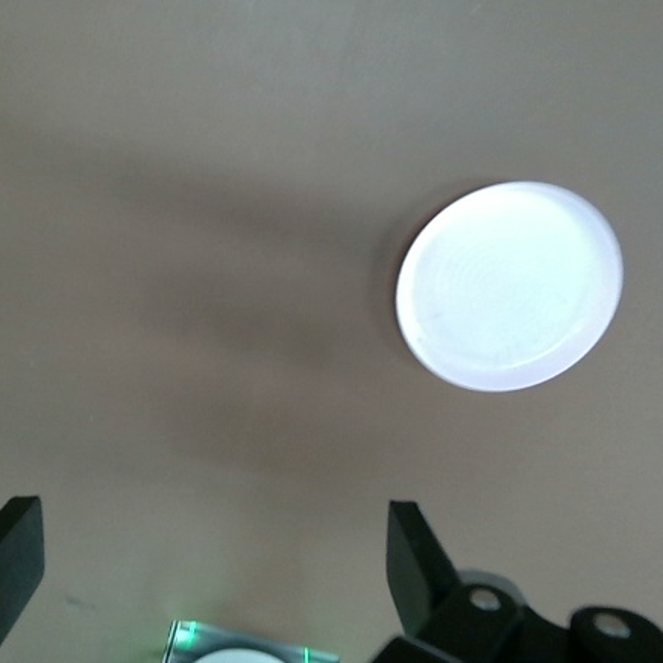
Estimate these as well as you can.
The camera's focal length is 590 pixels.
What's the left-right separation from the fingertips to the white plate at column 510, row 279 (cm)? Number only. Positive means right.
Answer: 23.4
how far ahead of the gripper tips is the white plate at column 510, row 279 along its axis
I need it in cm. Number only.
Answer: 35.5
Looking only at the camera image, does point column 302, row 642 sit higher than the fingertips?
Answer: no
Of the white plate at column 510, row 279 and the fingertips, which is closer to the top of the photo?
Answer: the white plate at column 510, row 279
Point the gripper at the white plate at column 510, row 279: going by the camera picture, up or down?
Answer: up
